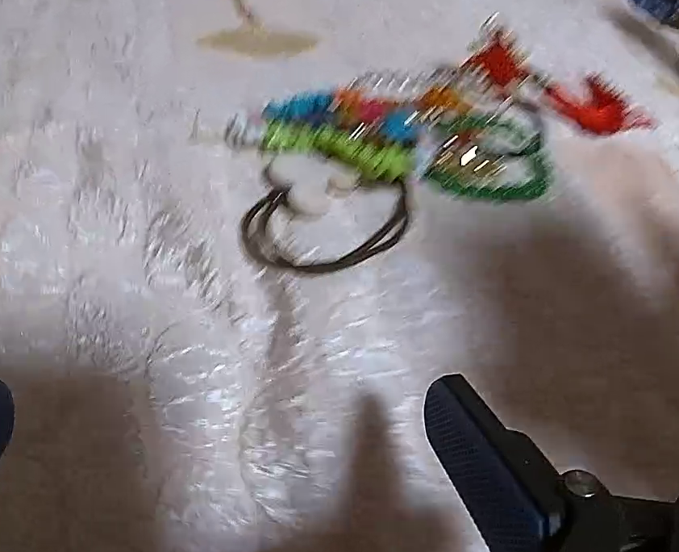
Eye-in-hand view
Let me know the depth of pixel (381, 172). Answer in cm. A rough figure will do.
19
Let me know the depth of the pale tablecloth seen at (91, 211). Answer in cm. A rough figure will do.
17
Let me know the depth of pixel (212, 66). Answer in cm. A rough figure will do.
24
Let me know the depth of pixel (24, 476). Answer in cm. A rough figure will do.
11
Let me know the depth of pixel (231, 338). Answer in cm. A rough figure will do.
15
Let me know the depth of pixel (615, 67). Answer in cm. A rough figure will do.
35
